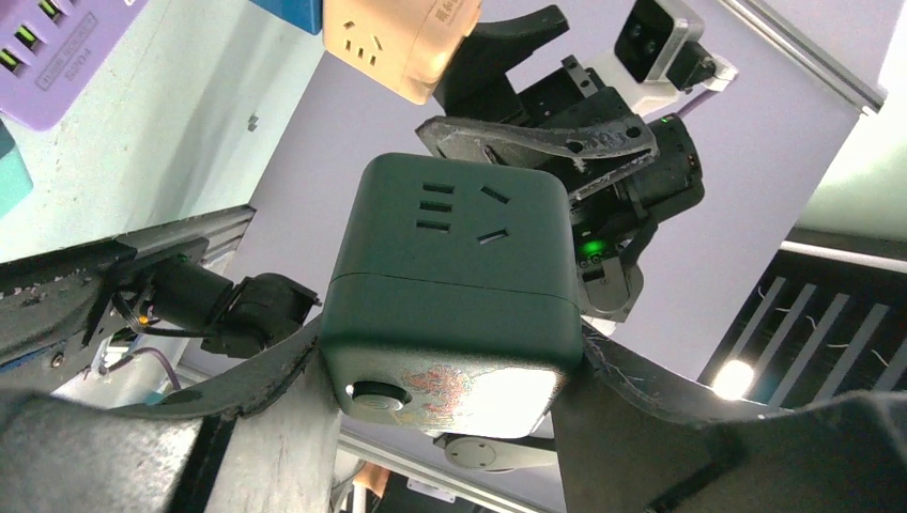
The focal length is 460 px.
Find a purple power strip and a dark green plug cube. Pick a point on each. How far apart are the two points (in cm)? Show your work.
Purple power strip: at (55, 52), depth ≈ 16.2 cm
Dark green plug cube: at (451, 339), depth ≈ 9.3 cm
Gap across the image ≈ 16.8 cm
Depth gap = 16.2 − 9.3 = 6.9 cm
Distance = √(gap across the image² + depth gap²) = √(16.8² + 6.9²) = 18.2 cm
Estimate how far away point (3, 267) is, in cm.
24.5
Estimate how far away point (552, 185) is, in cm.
12.0
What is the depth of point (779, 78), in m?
0.855
